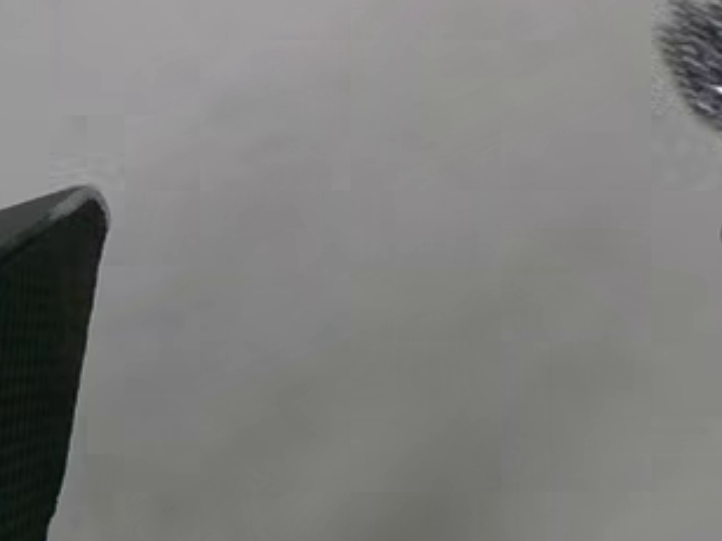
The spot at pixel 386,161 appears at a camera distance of 0.184 m.
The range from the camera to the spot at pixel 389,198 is 0.181 m.
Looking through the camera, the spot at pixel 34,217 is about 0.088 m away.
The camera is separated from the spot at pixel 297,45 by 0.192 m.
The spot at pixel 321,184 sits 0.183 m from the camera.
